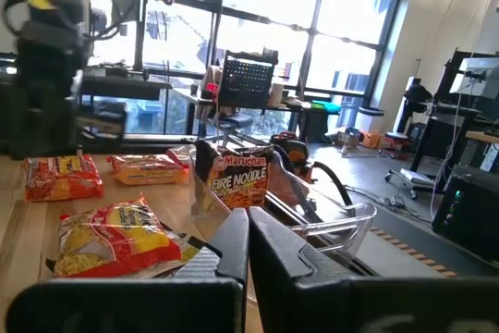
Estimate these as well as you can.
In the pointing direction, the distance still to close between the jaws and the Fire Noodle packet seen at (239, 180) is 36.2 cm.
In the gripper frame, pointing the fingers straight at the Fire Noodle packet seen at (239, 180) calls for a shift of 1.7 cm right and 14.0 cm down.
